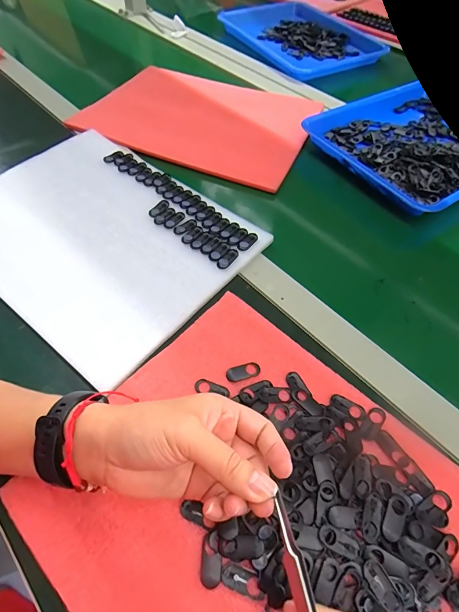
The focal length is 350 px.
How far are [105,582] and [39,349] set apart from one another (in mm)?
203

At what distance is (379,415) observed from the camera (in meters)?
0.310

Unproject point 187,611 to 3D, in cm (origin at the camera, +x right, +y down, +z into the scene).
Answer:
(-2.8, 20.2, 23.4)

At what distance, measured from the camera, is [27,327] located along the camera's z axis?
36.0 centimetres

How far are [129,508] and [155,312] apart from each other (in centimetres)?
17.4

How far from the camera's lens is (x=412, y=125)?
0.602 meters

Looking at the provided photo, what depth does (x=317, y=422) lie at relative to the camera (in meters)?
0.298

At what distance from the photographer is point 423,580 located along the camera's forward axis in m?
0.242

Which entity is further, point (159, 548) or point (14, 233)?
point (14, 233)

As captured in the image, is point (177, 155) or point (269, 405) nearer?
point (269, 405)

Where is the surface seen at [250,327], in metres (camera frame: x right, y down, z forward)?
(0.022, 0.022, 0.358)

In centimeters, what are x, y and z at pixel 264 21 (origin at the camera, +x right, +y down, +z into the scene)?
(8.5, -69.2, 86.5)

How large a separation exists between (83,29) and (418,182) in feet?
3.446

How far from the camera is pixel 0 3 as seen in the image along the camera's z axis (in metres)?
1.399

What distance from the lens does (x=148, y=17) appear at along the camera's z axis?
0.873m

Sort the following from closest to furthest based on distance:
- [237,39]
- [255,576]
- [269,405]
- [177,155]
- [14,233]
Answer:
[255,576], [269,405], [14,233], [177,155], [237,39]

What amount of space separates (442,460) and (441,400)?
0.193 ft

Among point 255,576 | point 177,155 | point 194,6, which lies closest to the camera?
point 255,576

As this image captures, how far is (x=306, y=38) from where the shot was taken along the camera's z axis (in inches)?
32.33

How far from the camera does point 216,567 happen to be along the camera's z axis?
0.245 m

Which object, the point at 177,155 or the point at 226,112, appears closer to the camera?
the point at 177,155

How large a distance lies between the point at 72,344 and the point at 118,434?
156 mm

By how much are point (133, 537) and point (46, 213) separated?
1.212 ft
